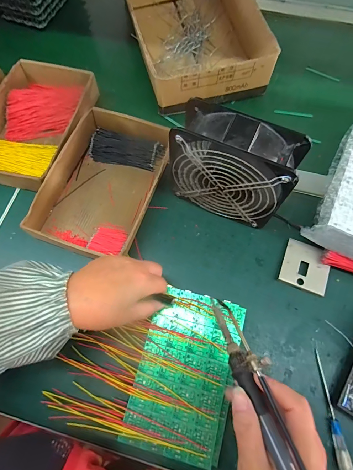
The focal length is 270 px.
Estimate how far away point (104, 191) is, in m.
0.389
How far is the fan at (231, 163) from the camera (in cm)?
35.5
